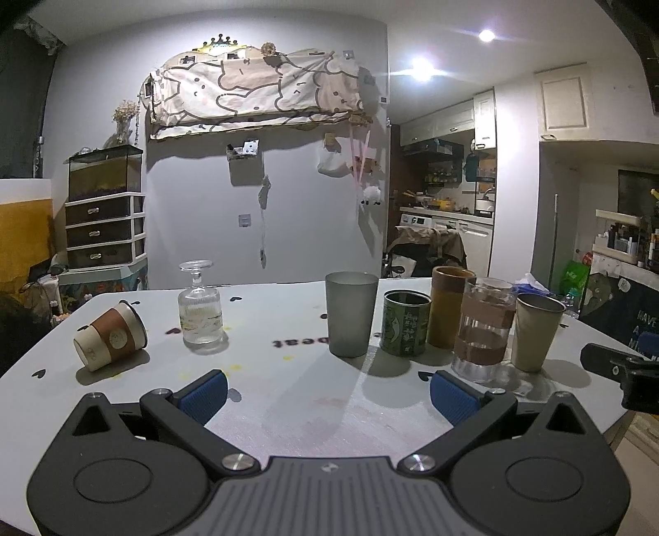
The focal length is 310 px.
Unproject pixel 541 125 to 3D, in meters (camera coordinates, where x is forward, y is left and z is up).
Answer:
(1.318, -1.321, 1.080)

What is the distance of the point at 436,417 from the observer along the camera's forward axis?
31.1 cm

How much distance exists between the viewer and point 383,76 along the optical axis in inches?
46.81

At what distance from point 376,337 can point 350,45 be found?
4.703ft

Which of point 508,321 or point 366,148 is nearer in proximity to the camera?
point 508,321

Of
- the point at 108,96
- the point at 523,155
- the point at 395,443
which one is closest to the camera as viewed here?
the point at 395,443

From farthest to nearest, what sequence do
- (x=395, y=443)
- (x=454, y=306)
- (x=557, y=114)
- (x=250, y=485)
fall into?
(x=557, y=114) > (x=454, y=306) > (x=395, y=443) > (x=250, y=485)

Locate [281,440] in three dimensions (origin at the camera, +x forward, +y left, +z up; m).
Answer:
(0.278, 0.045, -0.137)

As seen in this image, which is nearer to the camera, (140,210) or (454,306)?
(454,306)

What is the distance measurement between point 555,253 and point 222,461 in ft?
7.414

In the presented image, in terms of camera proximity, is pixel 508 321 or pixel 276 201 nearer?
pixel 508 321

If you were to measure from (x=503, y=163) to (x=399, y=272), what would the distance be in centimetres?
127.1

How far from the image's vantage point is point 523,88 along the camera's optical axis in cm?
135.9

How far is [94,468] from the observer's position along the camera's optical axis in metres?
0.047

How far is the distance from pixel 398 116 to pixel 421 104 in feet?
1.799

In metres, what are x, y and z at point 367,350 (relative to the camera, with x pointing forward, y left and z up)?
(0.458, -0.059, -0.074)

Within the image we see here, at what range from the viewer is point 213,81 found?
102.1cm

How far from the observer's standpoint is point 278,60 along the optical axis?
1.055 metres

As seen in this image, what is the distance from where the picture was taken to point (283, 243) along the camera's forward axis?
1.364m

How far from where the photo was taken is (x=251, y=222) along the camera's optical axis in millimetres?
1303

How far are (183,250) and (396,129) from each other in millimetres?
3101

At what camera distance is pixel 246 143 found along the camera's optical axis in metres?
1.160

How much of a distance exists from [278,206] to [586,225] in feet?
6.979
